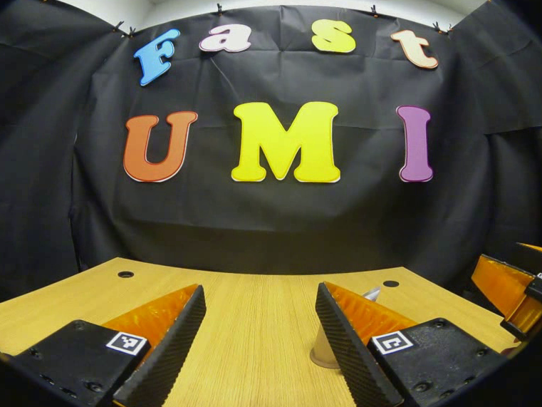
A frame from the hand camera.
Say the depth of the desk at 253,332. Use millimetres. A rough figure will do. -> 322
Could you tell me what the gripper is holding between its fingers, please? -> Nothing; the space between them is empty.
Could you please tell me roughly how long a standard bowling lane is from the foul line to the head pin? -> About 18 metres (60 feet)
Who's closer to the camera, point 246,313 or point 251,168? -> point 246,313
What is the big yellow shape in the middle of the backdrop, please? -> The letter M
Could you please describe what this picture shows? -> A gripper with black and orange fingers is over a light wooden table, in front of a black cloth backdrop decorated with colourful letters.
